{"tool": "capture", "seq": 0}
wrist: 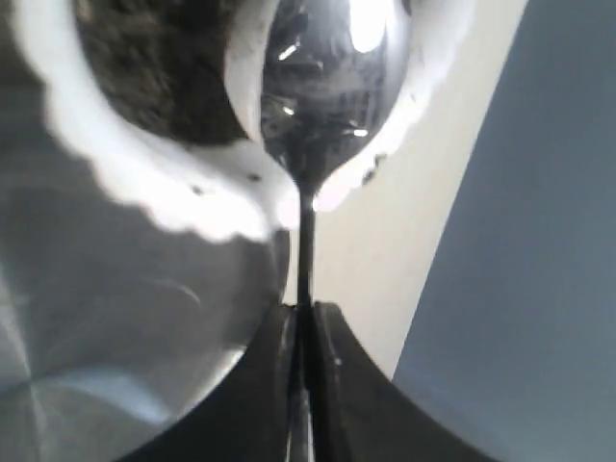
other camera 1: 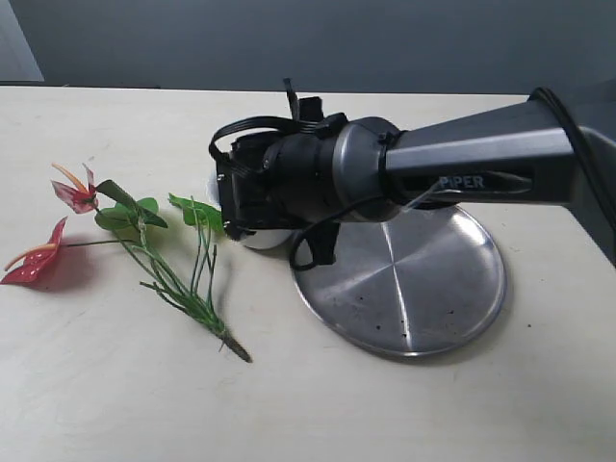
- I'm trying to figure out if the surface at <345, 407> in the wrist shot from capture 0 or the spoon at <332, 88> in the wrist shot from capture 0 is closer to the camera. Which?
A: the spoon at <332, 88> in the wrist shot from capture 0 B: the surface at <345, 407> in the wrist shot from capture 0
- B
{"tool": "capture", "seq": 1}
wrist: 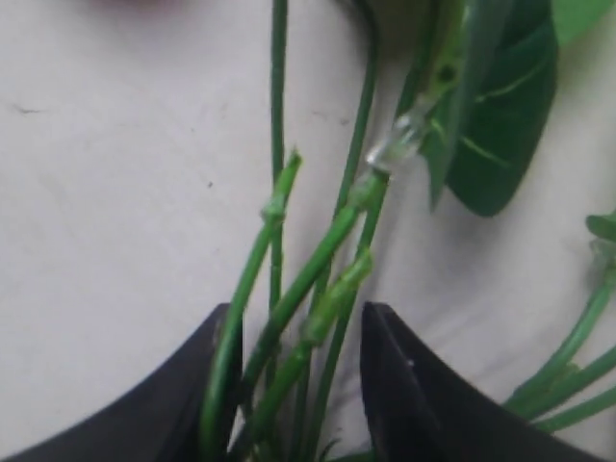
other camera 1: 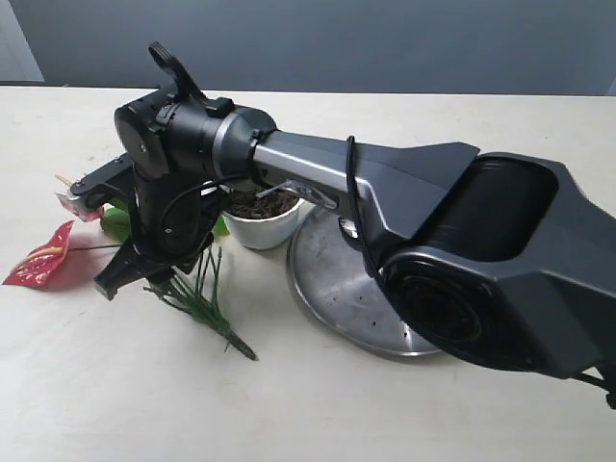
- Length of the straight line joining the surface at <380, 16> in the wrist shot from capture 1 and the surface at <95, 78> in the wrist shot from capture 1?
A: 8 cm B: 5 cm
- A
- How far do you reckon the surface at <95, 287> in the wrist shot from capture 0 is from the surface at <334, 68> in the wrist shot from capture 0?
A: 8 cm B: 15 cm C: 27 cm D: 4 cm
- B
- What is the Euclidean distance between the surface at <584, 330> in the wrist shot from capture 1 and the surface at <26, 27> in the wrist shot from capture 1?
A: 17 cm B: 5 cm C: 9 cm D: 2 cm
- A
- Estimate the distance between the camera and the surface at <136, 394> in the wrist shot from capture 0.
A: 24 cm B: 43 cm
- A
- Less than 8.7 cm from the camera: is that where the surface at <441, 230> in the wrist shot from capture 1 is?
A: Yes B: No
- B
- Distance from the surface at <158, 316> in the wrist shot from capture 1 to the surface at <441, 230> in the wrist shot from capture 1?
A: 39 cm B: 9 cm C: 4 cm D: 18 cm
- B
